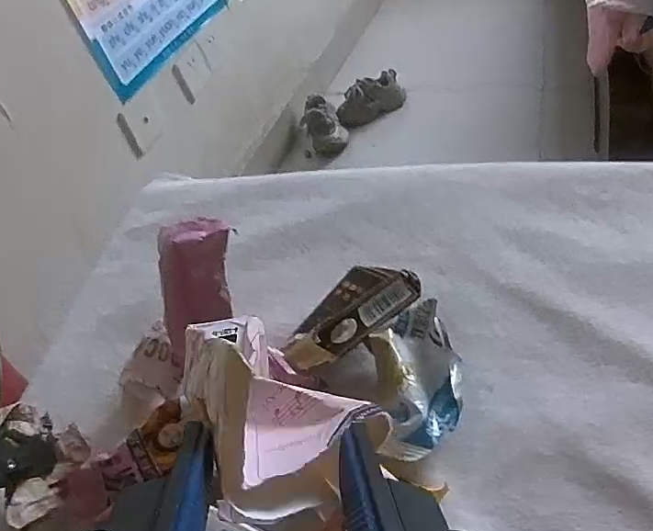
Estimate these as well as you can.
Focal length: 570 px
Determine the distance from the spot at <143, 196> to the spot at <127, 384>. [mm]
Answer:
259
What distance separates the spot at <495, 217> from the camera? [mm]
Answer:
381
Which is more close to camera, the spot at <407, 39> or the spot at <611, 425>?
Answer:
spot at <611, 425>
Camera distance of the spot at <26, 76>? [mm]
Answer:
686
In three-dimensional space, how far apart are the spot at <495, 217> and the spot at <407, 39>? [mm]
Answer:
1406
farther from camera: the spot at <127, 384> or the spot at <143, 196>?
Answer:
spot at <143, 196>
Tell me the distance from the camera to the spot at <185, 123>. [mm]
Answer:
1017
